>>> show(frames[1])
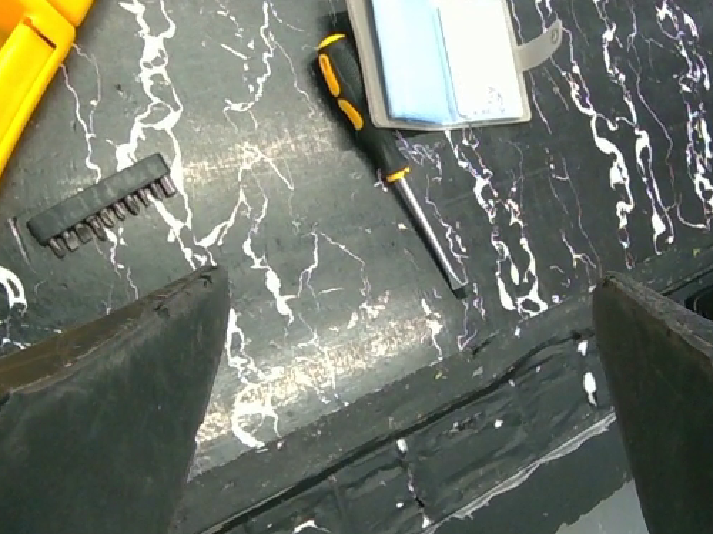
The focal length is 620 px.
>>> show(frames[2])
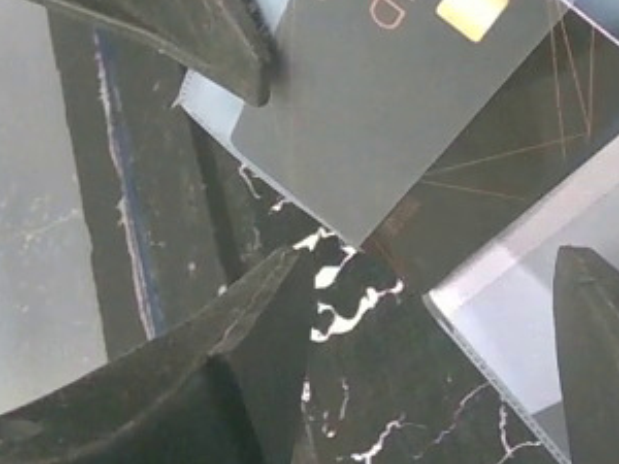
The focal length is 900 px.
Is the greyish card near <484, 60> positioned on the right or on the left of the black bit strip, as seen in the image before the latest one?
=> Right
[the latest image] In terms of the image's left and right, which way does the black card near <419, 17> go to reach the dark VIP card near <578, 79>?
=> Right
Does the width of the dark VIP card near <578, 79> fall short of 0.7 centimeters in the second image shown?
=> No
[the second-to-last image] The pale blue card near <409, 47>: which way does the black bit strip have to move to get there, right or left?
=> Right
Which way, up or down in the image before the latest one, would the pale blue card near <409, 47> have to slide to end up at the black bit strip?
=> Down
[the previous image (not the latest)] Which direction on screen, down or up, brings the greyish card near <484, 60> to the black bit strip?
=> Down
